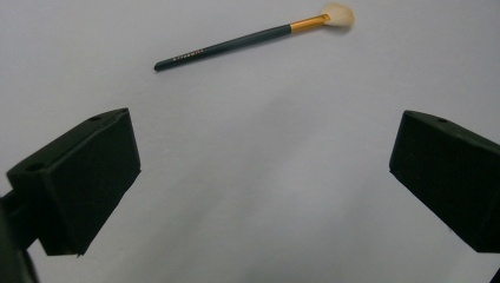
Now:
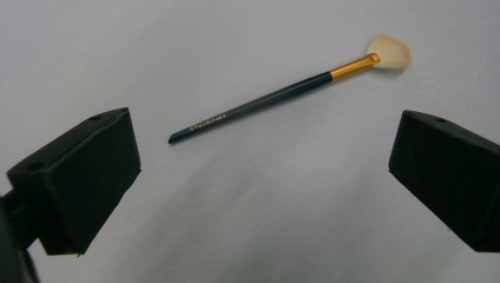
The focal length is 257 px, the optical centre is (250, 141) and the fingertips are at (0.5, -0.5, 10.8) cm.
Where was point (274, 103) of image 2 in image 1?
[244, 46]
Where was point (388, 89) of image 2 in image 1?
[337, 43]
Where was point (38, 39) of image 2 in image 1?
out of view
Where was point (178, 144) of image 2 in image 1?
[163, 71]
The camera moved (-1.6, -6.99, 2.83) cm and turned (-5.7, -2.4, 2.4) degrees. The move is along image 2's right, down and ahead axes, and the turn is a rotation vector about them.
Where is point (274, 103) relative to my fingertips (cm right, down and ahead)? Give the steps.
Match in image 1: (244, 46)
Lens distortion: small
With the camera's turn undone = (244, 46) rotated by (5.7, 2.4, -2.4) degrees = (250, 16)
Shift in y = 16 - 103 = -87 px
Pixels from centre = 16 - 141 = -125 px
Depth = (focal length * move down - pixels from centre * move ahead) / shift = (257 * (-6.99) - (-125) * 2.83) / (-87) = (-1796.43 - (-353.75)) / (-87) = -1442.68 / (-87) = 16.6 cm
Right of the camera = (x - centre x) * depth / focal length = (274 - 250) * 16.6 / 257 = 1.6 cm
Down from the camera = (y - centre y) * depth / focal length = (103 - 141) * 16.6 / 257 = -2.5 cm
Offset = (right, down, depth) - fingertips = (1.6, -2.5, 16.6) - (0.5, -0.5, 10.8) = (1.1, -2.0, 5.8) cm
Between the fingers? no
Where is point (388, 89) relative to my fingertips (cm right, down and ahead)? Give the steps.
Match in image 1: (337, 43)
Lens distortion: small
With the camera's turn undone = (337, 43) rotated by (5.7, 2.4, -2.4) degrees = (348, 7)
Shift in y = 7 - 89 = -82 px
Pixels from centre = 7 - 141 = -134 px
Depth = (focal length * move down - pixels from centre * move ahead) / shift = (257 * (-6.99) - (-134) * 2.83) / (-82) = (-1796.43 - (-379.22)) / (-82) = -1417.21 / (-82) = 17.3 cm
Right of the camera = (x - centre x) * depth / focal length = (388 - 250) * 17.3 / 257 = 9.3 cm
Down from the camera = (y - centre y) * depth / focal length = (89 - 141) * 17.3 / 257 = -3.5 cm
Offset = (right, down, depth) - fingertips = (9.3, -3.5, 17.3) - (0.5, -0.5, 10.8) = (8.8, -3.0, 6.5) cm
Between the fingers? no
